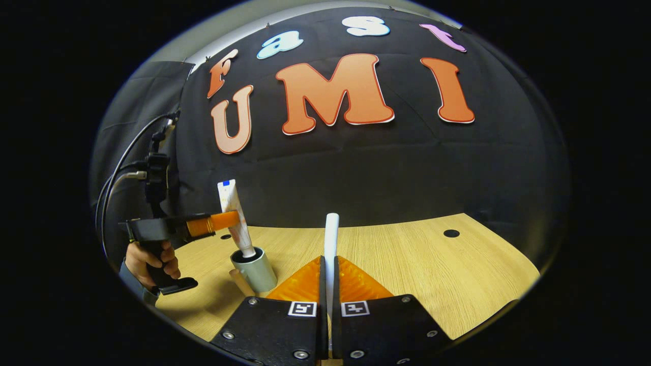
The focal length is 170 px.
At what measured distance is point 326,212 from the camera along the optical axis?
602mm

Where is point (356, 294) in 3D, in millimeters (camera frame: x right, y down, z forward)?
(19, 79, 84)

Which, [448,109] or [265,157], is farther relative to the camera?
[265,157]

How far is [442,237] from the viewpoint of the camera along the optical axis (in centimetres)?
38.2

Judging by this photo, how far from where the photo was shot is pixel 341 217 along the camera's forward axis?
595 mm

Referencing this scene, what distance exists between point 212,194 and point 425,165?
1004 mm

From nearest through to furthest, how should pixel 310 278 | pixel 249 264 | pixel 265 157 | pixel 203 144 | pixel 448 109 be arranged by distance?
pixel 310 278
pixel 249 264
pixel 448 109
pixel 265 157
pixel 203 144

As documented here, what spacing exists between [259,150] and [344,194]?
38.6 cm

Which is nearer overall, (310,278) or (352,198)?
(310,278)

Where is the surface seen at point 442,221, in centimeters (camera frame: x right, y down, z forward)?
(41.5, 14.1, 46.8)

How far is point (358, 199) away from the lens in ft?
1.819

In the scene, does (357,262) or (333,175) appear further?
(333,175)

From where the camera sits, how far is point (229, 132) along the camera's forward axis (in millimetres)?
608

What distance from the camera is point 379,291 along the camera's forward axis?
84 millimetres

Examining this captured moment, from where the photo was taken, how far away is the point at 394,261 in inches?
13.39

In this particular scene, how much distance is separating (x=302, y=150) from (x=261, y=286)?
48.0 cm

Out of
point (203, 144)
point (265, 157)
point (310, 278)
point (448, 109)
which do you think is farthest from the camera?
point (203, 144)

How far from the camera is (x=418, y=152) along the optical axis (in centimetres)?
44.8

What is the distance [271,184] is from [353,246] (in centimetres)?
40.9

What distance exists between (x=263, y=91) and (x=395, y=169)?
605mm

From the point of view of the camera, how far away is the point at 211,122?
2.025 ft

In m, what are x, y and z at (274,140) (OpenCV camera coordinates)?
(-0.199, -0.200, 0.562)

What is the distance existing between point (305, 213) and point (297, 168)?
20.3 cm
